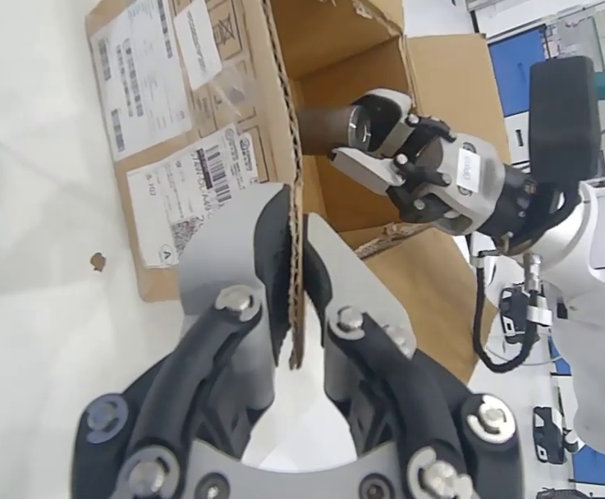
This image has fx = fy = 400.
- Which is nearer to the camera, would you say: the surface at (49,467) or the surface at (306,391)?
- That's the surface at (49,467).
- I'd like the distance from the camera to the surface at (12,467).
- Roughly 231 millimetres from the viewpoint.
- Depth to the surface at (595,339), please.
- It's 326 millimetres away.
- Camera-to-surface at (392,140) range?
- Its depth is about 288 millimetres.
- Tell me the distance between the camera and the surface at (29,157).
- The camera is 253 millimetres from the surface at (29,157).
